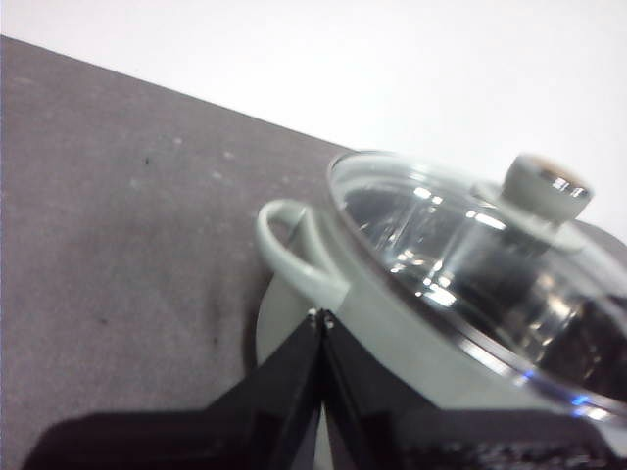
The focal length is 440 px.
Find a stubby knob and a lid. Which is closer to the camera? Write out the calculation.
Stubby knob: at (547, 191), depth ~ 24.0 cm
Lid: at (452, 268), depth ~ 35.4 cm
Depths: 24.0 < 35.4
Closer: stubby knob
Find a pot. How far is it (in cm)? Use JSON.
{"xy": [438, 312], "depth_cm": 17.7}
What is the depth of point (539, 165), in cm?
24.5
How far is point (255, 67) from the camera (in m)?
0.723
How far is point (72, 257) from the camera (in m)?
0.323
